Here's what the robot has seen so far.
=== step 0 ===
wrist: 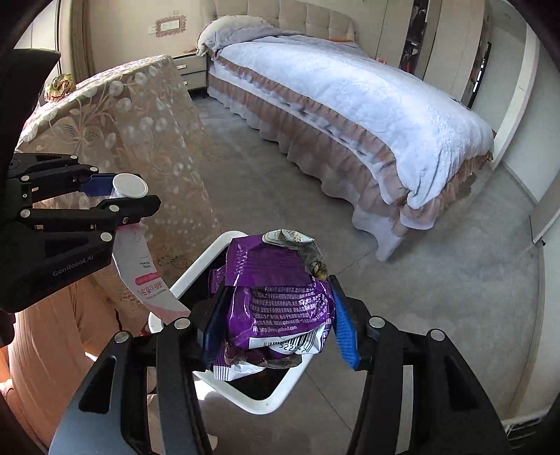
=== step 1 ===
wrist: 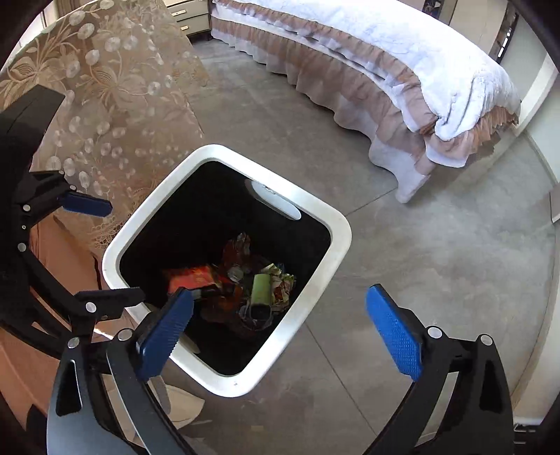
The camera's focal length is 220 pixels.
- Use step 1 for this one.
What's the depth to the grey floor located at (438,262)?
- About 19.3 inches.
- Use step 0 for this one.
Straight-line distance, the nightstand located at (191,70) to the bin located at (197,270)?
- Roughly 67.0 inches.
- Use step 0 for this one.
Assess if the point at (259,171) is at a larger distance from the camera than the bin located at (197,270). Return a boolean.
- True
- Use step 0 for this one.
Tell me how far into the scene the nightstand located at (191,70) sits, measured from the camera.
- It's roughly 48.4 inches from the lens.
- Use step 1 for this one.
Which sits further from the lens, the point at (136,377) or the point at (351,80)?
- It would be the point at (351,80).
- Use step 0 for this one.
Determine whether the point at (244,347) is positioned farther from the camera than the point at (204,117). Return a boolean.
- False
